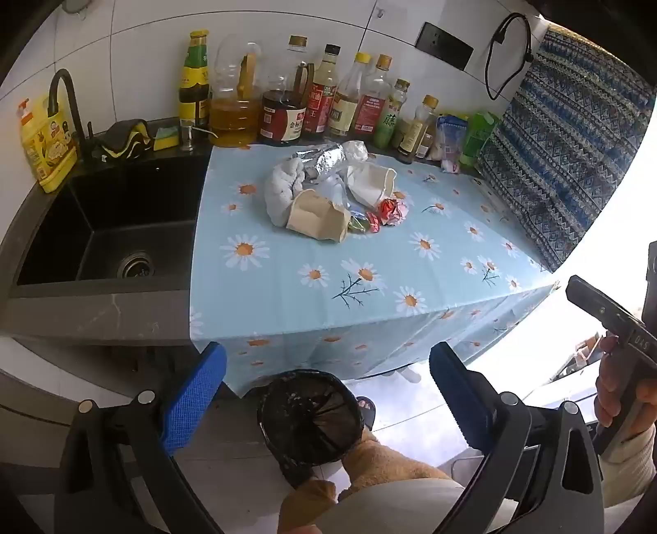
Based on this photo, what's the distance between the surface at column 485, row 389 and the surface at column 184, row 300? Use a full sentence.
The straight-line distance between the surface at column 485, row 389 and the surface at column 184, row 300 is 31.1 centimetres.
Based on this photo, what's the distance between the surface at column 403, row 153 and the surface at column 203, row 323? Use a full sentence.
The straight-line distance between the surface at column 403, row 153 and the surface at column 203, row 323 is 59.4 centimetres.
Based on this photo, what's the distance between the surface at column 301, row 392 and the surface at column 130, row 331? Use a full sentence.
The straight-line distance between the surface at column 301, row 392 and the surface at column 130, row 331 is 50.3 centimetres.
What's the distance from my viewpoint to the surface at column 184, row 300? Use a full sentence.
Along the camera's viewing axis, the surface at column 184, row 300 is 27.5 centimetres out.
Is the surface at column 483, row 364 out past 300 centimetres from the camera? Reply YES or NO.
NO.
